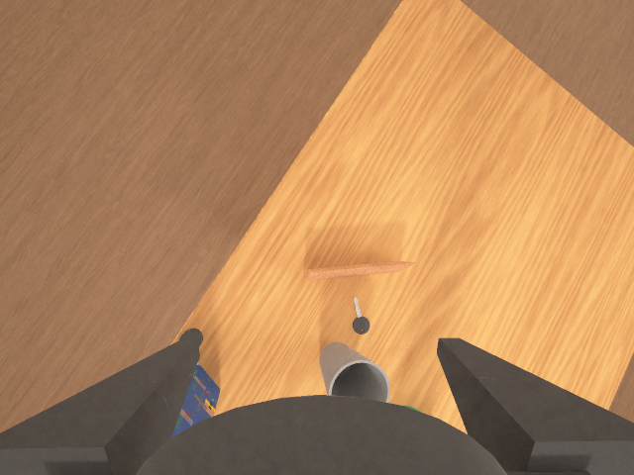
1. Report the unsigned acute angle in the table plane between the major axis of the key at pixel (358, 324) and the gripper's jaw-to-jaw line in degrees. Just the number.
70
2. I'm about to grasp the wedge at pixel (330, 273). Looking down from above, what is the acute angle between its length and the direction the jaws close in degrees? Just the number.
4
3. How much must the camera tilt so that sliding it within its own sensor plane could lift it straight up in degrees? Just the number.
79
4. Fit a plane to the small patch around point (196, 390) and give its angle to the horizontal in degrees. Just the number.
90
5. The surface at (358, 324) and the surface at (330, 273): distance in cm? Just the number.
9.2
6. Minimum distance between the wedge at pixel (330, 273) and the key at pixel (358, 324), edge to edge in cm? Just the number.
2.8
